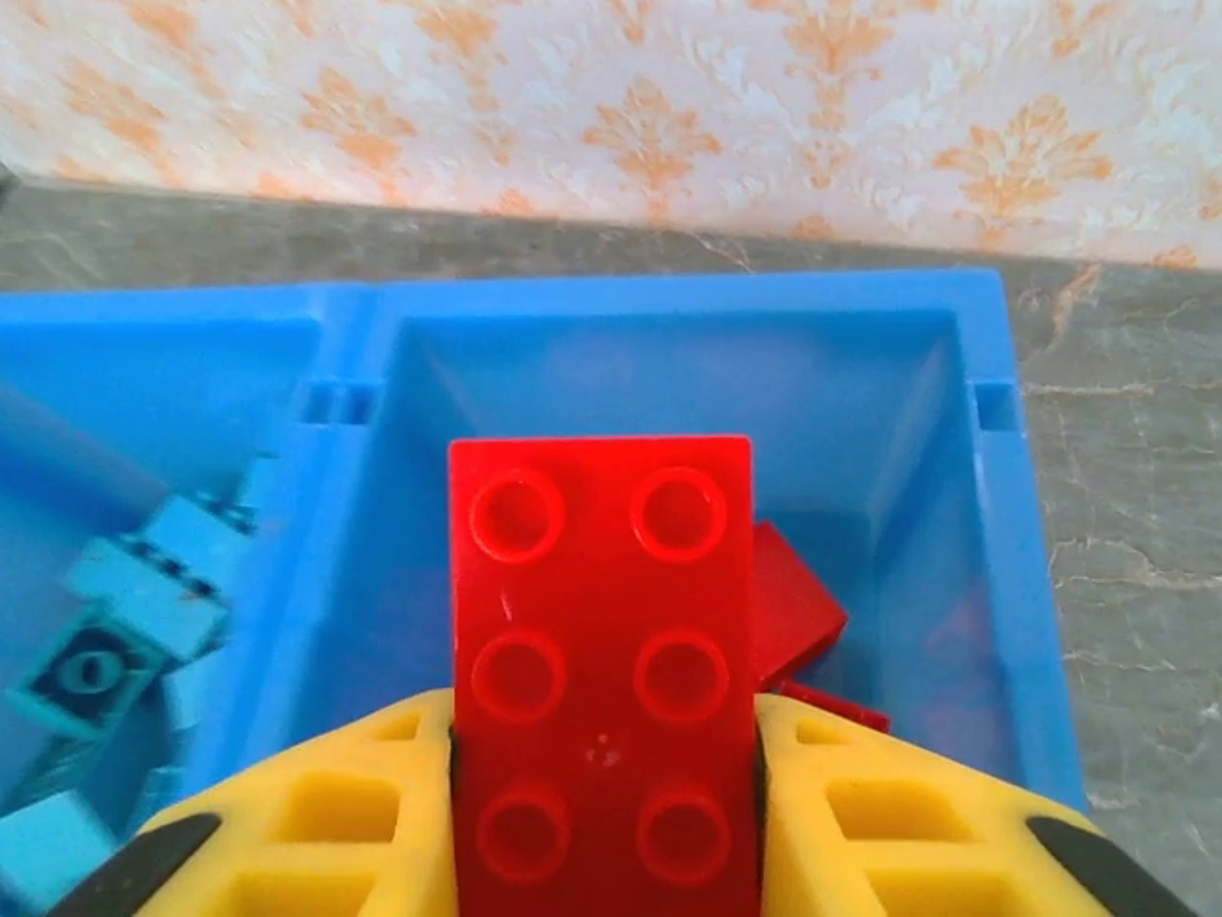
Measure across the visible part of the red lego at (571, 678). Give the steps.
True span ≈ 3.1 cm
Opposite edges: (455, 680), (752, 676)
Apparent span = √((752 − 455)² + (680 − 676)²) = 297 px
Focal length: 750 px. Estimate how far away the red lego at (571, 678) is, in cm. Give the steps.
Distance = focal length × true span / apparent span = 750 × 3.1 / 297 = 7.8 cm
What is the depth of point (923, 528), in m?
0.191
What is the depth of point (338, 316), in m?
0.189
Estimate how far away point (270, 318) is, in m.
0.193
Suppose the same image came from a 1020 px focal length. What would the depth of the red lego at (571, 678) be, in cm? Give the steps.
Distance = focal length × true span / apparent span = 1020 × 3.1 / 297 = 10.6 cm
